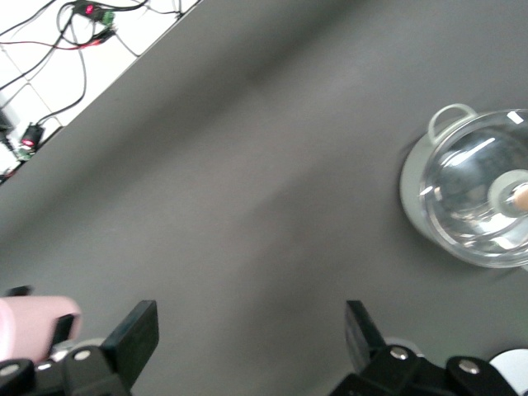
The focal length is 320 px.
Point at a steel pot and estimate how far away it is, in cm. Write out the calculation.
Location: (416, 206)
Edge pixels: (463, 104), (463, 261)
Size in the image = 261 - 104 = 157 px
Real size ≈ 24.2 cm
Distance = focal length × real size / size in the image = 320 × 24.2 / 157 = 49.3 cm
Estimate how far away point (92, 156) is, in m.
0.710
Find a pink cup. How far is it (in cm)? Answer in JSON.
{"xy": [32, 326], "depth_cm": 27.6}
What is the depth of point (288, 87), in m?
0.627
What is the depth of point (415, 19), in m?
0.578
